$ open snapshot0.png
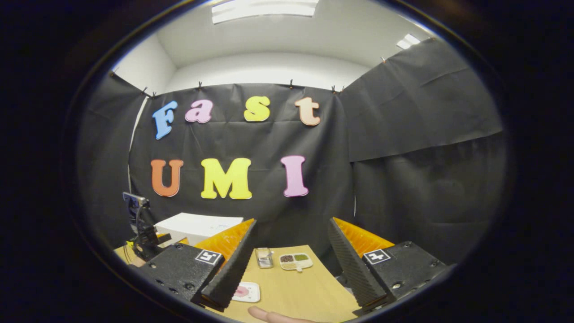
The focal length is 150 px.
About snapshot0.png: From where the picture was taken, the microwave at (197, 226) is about 51.4 centimetres away.
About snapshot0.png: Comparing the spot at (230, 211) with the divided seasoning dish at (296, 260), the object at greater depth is the spot at (230, 211).
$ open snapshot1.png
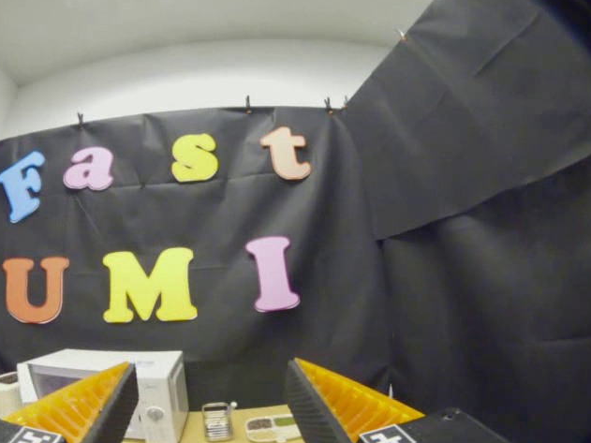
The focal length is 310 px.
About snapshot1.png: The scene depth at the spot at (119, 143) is 108.2 centimetres.
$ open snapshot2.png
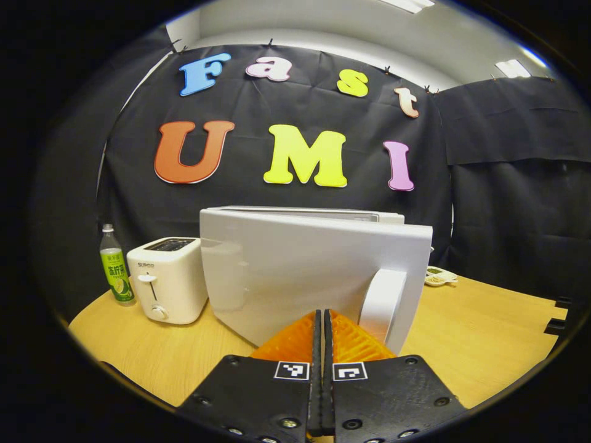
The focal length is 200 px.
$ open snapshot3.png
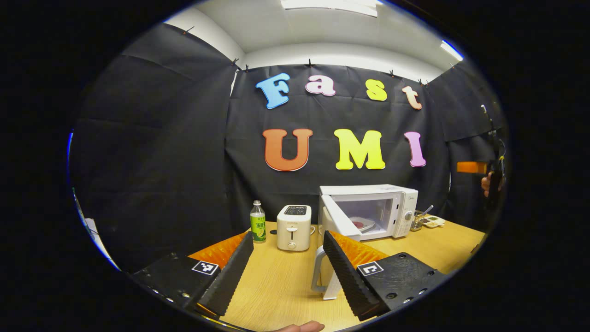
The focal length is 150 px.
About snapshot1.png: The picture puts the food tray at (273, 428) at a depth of 62.4 centimetres.
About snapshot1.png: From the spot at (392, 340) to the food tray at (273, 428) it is 62.3 centimetres.
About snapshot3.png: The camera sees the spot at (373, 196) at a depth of 49.2 centimetres.
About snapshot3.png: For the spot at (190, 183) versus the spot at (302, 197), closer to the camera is the spot at (190, 183).
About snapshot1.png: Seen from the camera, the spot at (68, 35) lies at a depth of 133.1 centimetres.
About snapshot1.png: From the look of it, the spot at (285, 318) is 103.0 centimetres from the camera.
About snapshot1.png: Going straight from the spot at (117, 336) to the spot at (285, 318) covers 61.0 centimetres.
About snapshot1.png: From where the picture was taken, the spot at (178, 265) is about 99.9 centimetres away.
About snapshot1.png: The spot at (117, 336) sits 83.6 centimetres from the camera.
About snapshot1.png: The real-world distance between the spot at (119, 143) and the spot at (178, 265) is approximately 66.4 centimetres.
